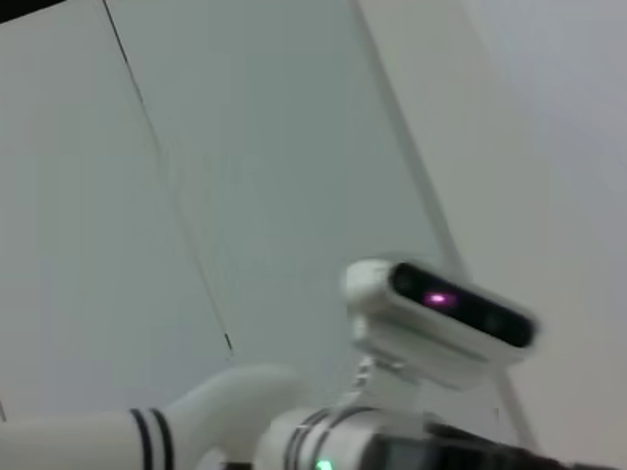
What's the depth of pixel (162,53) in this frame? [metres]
1.491
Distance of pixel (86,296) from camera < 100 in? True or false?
True.
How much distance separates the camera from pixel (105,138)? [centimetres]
147.0
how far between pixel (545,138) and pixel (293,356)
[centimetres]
57.3
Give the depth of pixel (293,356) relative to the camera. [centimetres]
145.1
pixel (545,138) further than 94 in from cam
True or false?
False.
